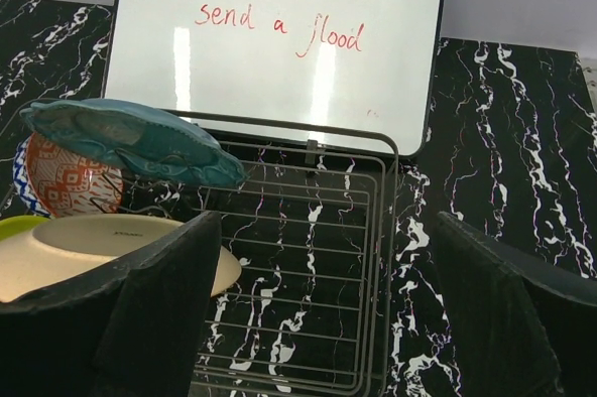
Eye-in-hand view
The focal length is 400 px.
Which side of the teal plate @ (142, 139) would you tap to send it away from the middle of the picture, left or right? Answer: right
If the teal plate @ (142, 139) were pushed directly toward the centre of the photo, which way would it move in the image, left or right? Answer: right
